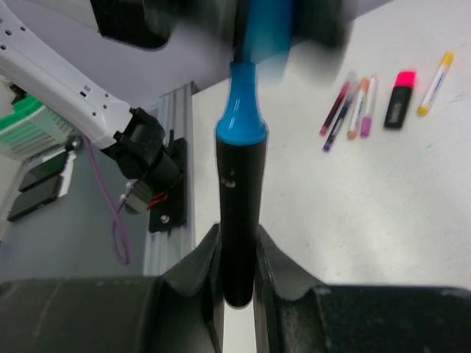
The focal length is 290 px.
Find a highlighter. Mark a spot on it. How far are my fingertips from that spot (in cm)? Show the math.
Where the fingertips would meet: pixel (238, 215), depth ~ 14.9 cm
Highlighter: pixel (402, 90), depth ~ 41.5 cm
Forward = object depth - fingertip depth = 41.5 - 14.9 = 26.6 cm
Right of the fingertips ~ 23.5 cm
Down from the fingertips ~ -15.0 cm
Straight-line distance = sqrt(forward**2 + right**2 + down**2) = sqrt(26.6**2 + 23.5**2 + (-15.0)**2) = 38.5 cm
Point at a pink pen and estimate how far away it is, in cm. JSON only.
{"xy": [365, 128], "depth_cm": 41.5}
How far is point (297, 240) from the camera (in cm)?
37.5
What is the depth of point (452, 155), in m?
0.35
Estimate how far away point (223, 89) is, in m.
0.64
